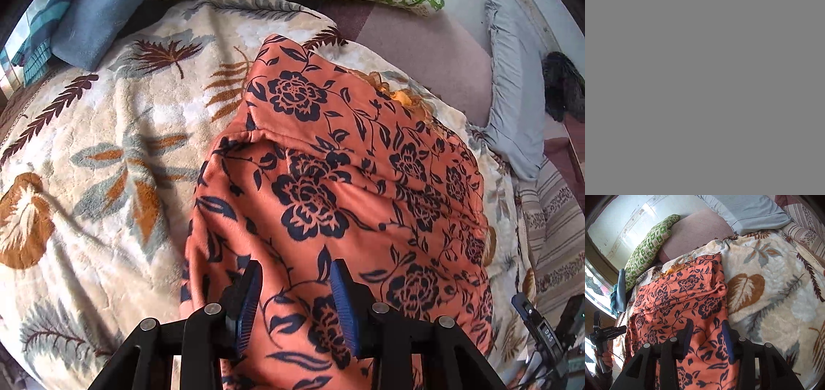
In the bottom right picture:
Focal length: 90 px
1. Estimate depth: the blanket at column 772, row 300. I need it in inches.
6.6 inches
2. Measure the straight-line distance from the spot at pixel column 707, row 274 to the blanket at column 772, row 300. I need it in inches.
7.7 inches
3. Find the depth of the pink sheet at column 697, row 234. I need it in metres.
0.432 metres
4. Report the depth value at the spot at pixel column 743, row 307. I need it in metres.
0.195 metres
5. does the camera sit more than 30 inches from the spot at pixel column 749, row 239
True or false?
false
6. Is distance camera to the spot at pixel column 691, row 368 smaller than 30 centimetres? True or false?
true
